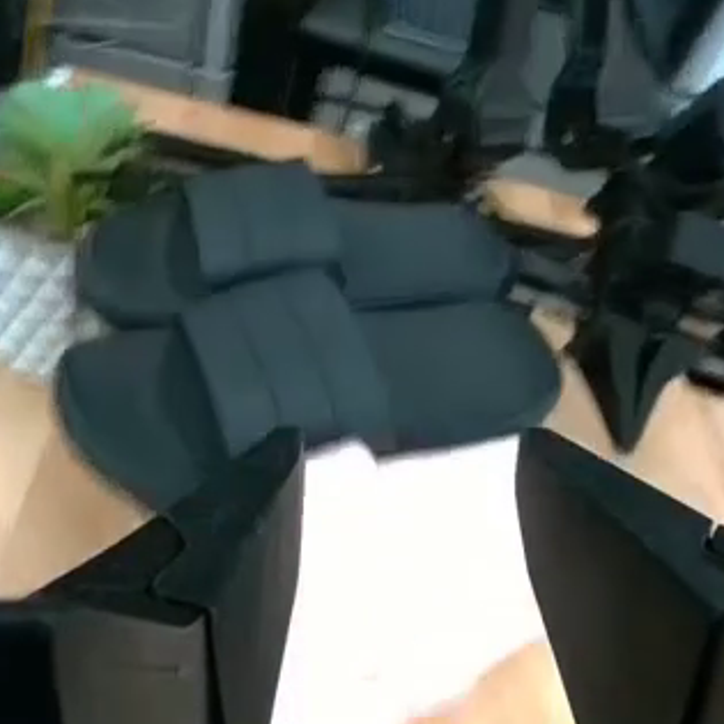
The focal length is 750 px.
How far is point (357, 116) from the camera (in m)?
0.939
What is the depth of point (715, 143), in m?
0.437
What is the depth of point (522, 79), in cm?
60.5
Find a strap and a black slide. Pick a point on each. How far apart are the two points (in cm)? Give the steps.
Strap: pixel (276, 341), depth ≈ 30.9 cm
Black slide: pixel (251, 226), depth ≈ 35.2 cm
Gap in the image plane ≈ 5.6 cm
Depth gap = 35.2 − 30.9 = 4.3 cm
Distance = √(gap in the image plane² + depth gap²) = √(5.6² + 4.3²) = 7.1 cm
